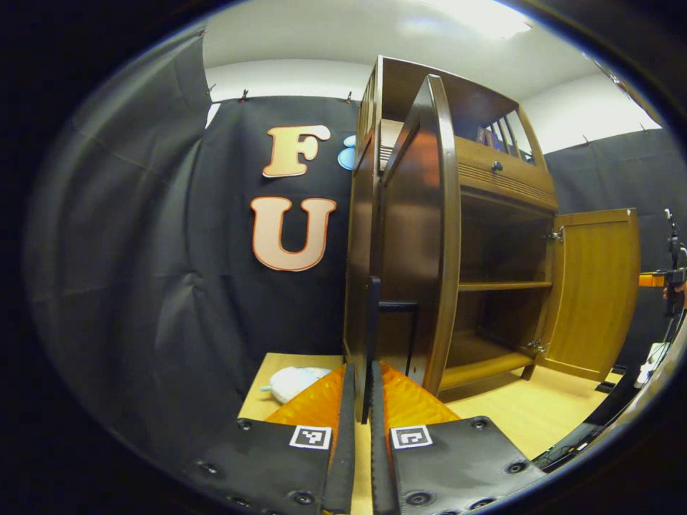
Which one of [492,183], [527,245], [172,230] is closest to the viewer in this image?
[492,183]

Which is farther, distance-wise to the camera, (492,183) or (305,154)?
(305,154)

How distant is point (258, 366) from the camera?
35.76 inches

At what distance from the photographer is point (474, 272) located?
0.816m

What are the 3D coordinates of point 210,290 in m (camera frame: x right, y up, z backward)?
(-0.579, -0.155, -0.862)

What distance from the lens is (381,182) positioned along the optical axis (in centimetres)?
39.4

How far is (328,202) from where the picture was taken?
0.871 metres

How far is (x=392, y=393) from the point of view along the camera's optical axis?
0.297 ft

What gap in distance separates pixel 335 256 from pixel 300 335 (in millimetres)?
412

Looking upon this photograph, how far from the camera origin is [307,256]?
0.878 meters

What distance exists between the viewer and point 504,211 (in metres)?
0.518

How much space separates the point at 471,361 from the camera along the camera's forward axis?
1.874 ft

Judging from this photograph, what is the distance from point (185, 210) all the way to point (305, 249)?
1.864 ft

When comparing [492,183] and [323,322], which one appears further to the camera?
[323,322]

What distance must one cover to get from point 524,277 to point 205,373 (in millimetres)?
1314

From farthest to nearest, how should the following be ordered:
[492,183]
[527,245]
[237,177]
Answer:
[237,177]
[527,245]
[492,183]

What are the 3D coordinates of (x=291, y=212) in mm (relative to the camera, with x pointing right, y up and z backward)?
(-205, 201, -866)

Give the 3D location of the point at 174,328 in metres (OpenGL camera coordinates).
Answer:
(-0.666, -0.305, -0.671)

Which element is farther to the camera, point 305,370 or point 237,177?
point 237,177

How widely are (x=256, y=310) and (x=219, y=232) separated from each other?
41.1cm

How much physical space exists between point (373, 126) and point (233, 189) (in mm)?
718

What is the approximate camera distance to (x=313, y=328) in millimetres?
921

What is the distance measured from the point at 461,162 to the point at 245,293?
0.915 metres
